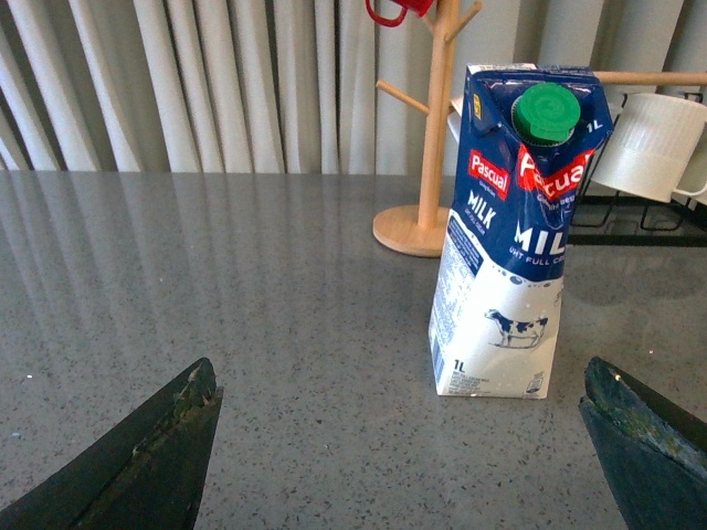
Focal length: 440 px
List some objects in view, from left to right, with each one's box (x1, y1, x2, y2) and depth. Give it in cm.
1. white curtain: [0, 0, 707, 176], 65.5 cm
2. blue milk carton: [430, 65, 613, 399], 21.5 cm
3. black wire dish rack: [568, 151, 707, 247], 51.5 cm
4. white mug: [592, 94, 707, 203], 44.4 cm

